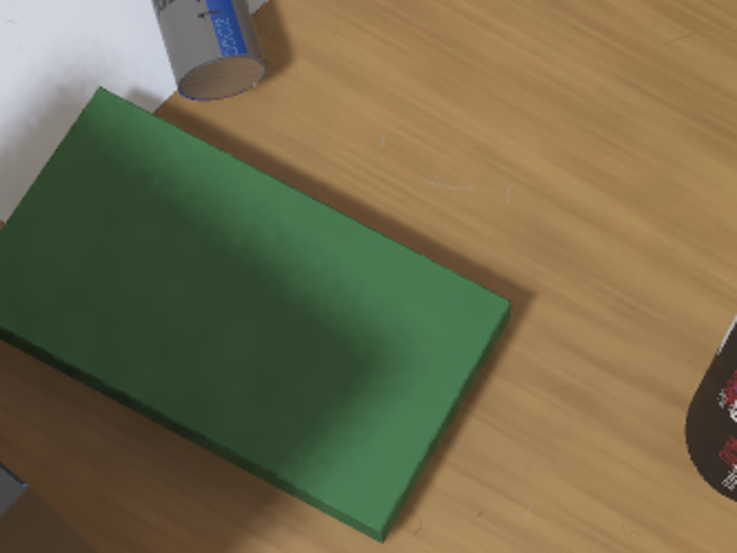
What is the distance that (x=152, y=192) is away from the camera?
0.63 m

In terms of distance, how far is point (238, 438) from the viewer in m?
0.60

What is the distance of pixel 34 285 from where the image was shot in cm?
62.1

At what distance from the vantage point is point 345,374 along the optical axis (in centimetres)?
60.7

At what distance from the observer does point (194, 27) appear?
0.64 metres

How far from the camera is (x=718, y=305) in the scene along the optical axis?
63.5 centimetres

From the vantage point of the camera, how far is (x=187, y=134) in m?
0.64

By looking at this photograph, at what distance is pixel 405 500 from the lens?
0.61 m
